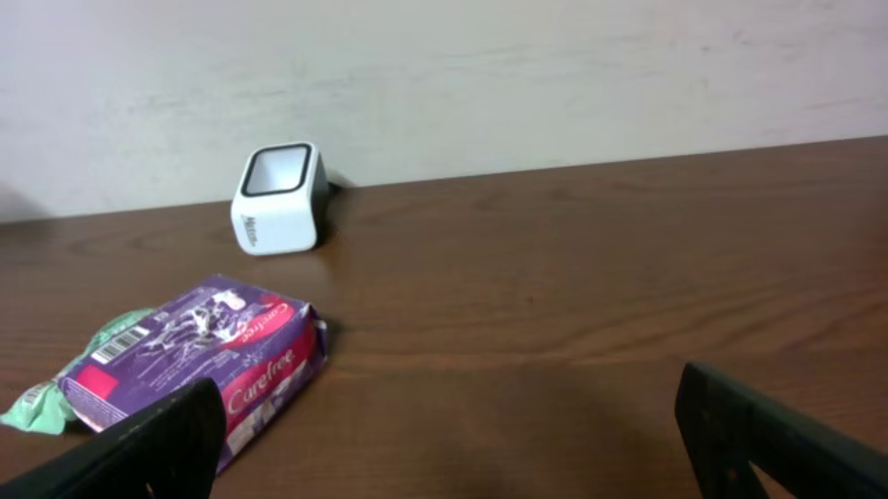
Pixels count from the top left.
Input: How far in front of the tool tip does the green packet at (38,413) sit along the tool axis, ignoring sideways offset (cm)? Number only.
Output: 15.7
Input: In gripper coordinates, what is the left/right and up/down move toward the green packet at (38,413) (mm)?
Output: 276 left, 159 down
